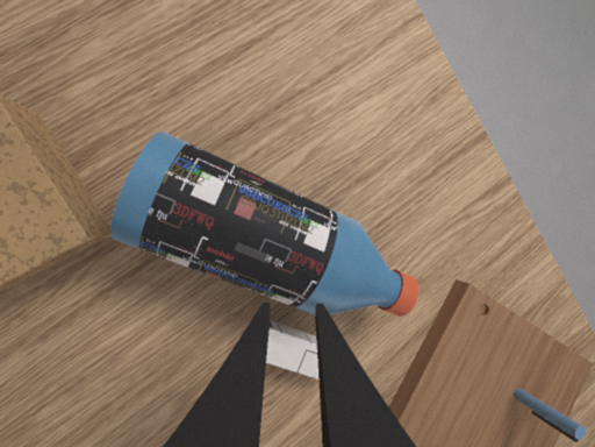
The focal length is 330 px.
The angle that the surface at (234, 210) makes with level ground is 14 deg.
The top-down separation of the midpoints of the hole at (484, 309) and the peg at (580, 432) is 9 cm.
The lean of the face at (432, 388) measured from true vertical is 90 deg.
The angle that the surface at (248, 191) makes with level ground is 37 deg.
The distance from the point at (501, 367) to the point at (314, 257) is 22 cm.
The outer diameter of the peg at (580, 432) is 1 cm.
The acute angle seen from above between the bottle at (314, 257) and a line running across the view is 24 deg.
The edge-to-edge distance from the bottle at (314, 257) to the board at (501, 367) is 6 cm.
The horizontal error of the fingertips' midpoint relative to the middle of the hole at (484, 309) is 18 cm.
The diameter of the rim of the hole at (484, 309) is 1 cm.
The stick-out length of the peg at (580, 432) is 5 cm.
